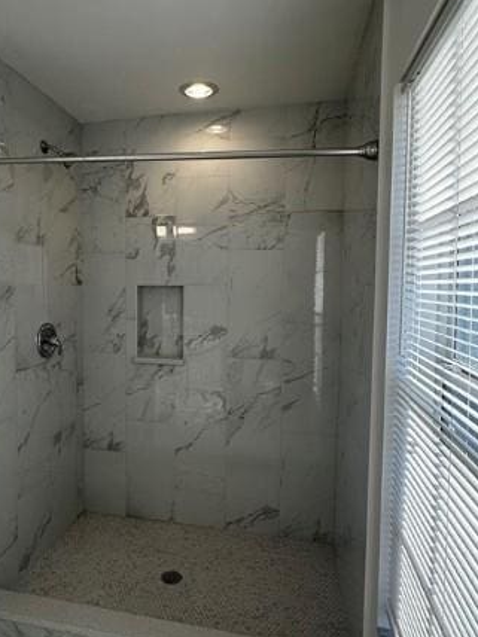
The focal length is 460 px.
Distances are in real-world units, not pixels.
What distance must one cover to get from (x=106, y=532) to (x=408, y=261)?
227cm

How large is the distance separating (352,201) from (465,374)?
4.65 feet

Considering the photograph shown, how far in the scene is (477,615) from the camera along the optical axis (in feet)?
2.66

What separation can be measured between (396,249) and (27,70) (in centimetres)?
183

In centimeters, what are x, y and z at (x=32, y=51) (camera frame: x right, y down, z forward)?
(-88, -114, 185)

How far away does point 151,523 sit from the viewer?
9.13ft

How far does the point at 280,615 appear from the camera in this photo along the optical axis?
207 centimetres

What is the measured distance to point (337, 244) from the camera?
2.60 meters

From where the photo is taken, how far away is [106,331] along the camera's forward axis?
2758 mm

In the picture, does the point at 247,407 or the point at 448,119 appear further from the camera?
the point at 247,407

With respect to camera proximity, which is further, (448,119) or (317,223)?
(317,223)

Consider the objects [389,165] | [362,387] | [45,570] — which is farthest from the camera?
[45,570]

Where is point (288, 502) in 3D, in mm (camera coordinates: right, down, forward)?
(256, 1043, 2728)

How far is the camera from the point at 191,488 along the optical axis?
9.13 ft

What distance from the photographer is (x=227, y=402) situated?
2.72m

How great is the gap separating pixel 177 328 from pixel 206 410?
51 cm

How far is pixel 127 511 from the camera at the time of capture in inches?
111

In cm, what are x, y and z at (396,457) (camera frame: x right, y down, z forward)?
(43, 39, 138)

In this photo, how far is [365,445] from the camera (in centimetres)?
167

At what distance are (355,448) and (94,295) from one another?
1.70 m

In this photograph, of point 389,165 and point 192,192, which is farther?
point 192,192

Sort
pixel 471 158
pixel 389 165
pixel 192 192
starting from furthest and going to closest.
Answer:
pixel 192 192 > pixel 389 165 > pixel 471 158

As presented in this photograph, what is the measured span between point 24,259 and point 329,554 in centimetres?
223
